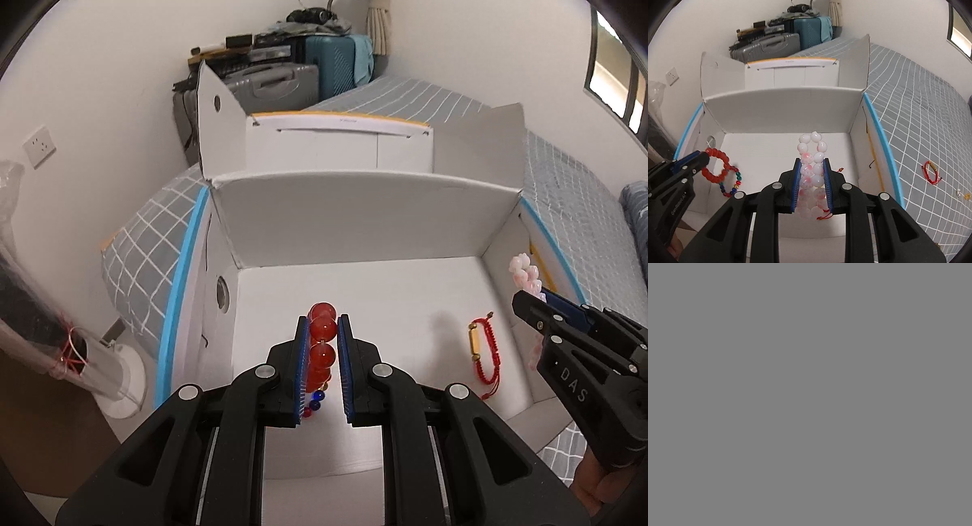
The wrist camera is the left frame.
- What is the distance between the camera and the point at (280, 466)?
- 15.9 centimetres
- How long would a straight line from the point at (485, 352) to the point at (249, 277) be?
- 27.9 centimetres
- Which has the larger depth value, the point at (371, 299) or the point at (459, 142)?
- the point at (459, 142)
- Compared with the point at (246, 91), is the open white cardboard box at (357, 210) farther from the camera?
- no
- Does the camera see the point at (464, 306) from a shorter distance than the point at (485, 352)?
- no
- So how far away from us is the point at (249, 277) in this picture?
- 26.9 centimetres
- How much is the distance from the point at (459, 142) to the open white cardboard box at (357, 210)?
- 26.5 centimetres
